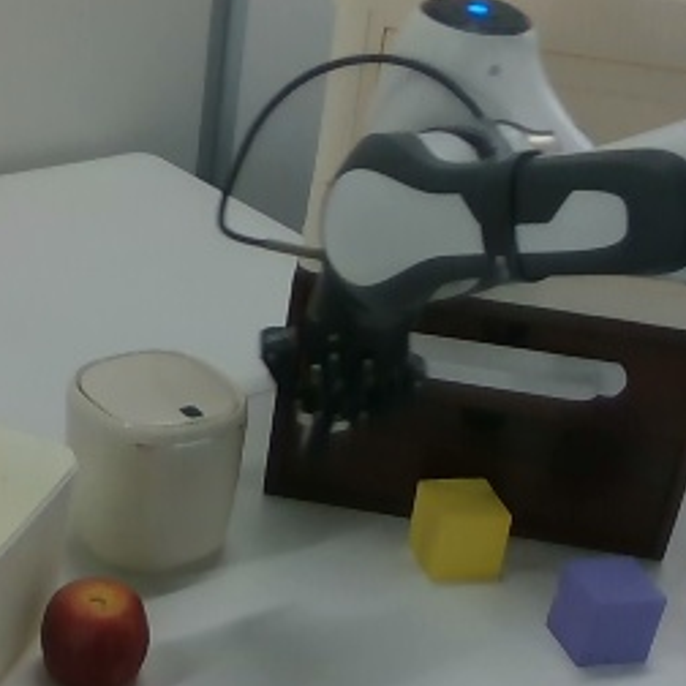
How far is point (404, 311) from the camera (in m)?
1.119
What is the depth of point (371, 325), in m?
1.122
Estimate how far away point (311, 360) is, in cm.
118.0
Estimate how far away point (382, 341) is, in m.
1.134
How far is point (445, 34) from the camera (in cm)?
97.6
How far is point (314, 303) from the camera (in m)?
1.146
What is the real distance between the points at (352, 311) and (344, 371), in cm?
7.4
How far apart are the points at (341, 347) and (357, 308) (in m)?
0.057
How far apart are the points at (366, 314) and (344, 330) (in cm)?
2.1
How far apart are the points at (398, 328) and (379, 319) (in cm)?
1.8
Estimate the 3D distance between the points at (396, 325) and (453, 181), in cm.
24.3
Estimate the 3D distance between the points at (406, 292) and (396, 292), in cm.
0.7
